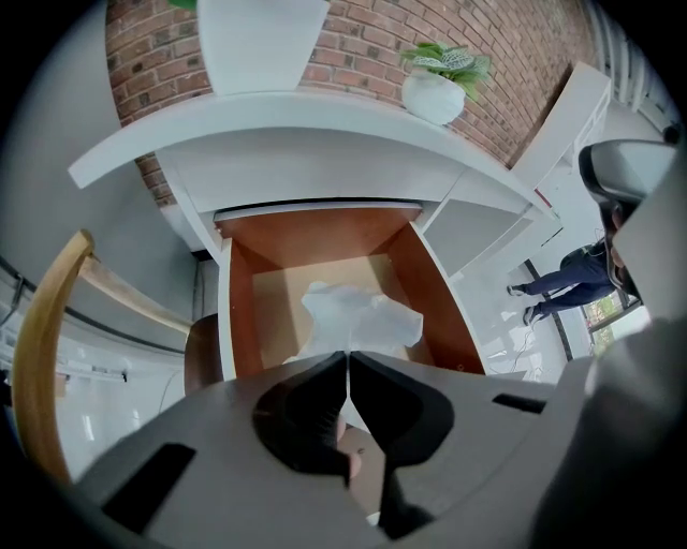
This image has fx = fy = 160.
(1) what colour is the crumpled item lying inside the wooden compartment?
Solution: It's white.
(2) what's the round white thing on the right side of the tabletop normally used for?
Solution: holding a plant
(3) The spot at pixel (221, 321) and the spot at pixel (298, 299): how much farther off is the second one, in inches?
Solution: Around 5.2 in.
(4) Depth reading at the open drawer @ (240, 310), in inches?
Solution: Around 6.9 in.
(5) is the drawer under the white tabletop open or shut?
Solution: The drawer is open.
